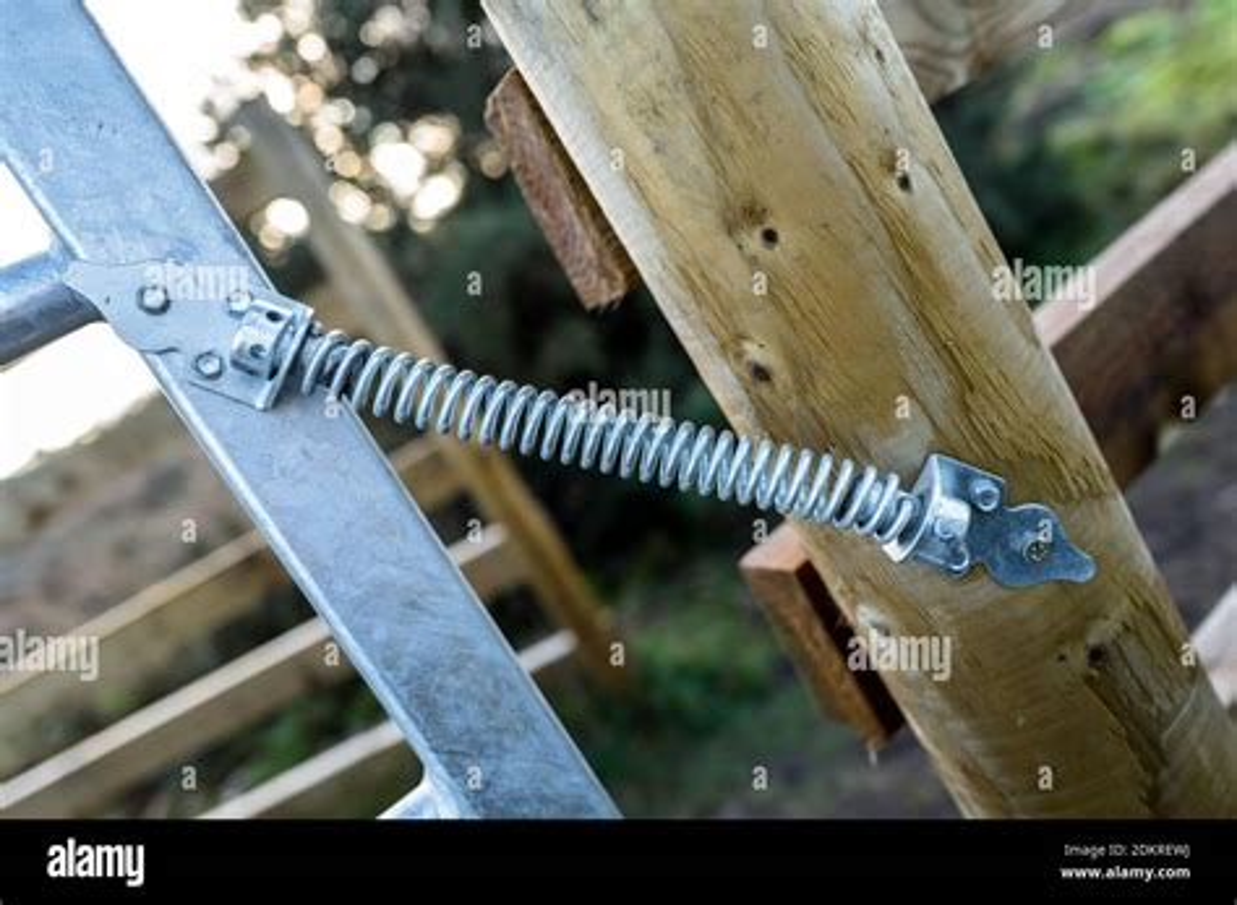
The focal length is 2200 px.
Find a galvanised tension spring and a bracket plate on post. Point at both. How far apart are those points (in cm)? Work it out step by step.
Galvanised tension spring: pixel (585, 429), depth: about 78.9 cm
Bracket plate on post: pixel (987, 530), depth: about 82.5 cm
Gap across the image: about 15.5 cm
Depth gap = 82.5 - 78.9 = 3.6 cm
Distance = sqrt(gap across the image^2 + depth gap^2) = sqrt(15.5^2 + 3.6^2) = 15.9 cm
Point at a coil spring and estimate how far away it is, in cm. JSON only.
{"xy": [609, 439], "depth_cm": 79.1}
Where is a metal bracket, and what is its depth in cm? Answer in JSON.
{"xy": [199, 327], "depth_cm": 77.1}
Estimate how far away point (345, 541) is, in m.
0.795
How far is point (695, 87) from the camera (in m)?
0.766
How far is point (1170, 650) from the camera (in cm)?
89.1
